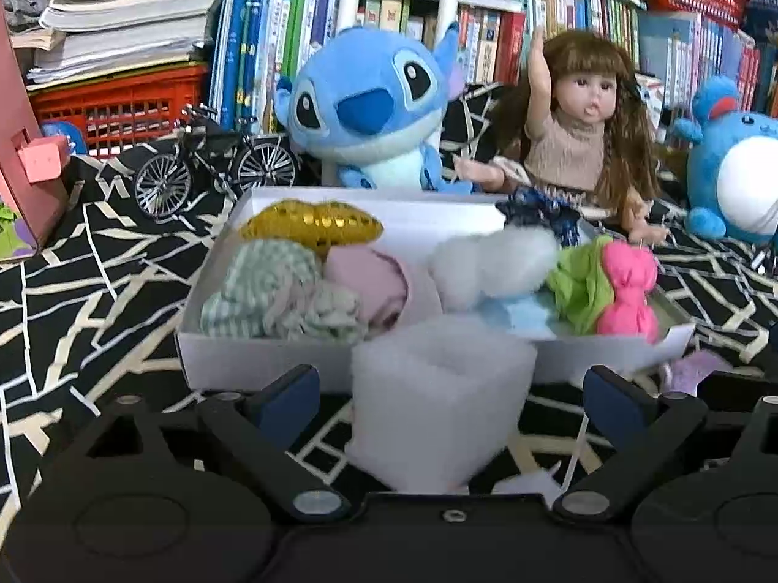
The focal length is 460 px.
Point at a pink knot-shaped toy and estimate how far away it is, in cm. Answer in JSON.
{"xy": [629, 291], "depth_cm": 24.9}
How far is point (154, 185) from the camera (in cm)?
35.8
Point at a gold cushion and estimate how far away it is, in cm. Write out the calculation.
Pixel: (312, 224)
Opposite edges: (258, 212), (375, 240)
Apparent span = sqrt((375 - 258)^2 + (240 - 212)^2) = 120 px
Actual span ≈ 7.4 cm
Depth = focal length * actual span / apparent span = 460 * 7.4 / 120 = 28.4 cm
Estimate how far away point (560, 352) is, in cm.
23.6
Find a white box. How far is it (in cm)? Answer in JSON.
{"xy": [261, 357], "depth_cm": 19.7}
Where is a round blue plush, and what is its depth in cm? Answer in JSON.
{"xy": [757, 168], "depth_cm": 48.1}
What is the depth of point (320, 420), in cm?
20.1
